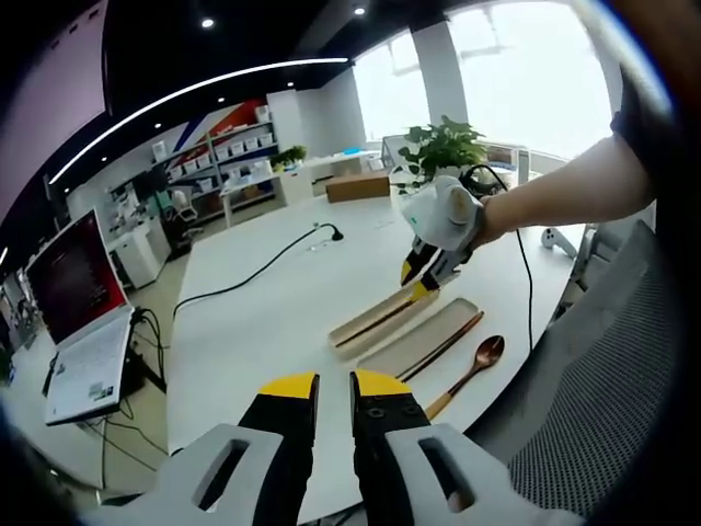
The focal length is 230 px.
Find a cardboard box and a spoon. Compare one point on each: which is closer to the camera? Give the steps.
Cardboard box: pixel (352, 186), depth ≈ 104.1 cm
Spoon: pixel (490, 350), depth ≈ 27.7 cm
Compare the depths: 27.7 < 104.1
Closer: spoon
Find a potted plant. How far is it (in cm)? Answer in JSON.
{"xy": [446, 145], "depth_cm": 84.0}
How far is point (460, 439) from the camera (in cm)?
4.8
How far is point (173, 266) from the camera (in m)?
3.144
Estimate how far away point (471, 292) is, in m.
0.412
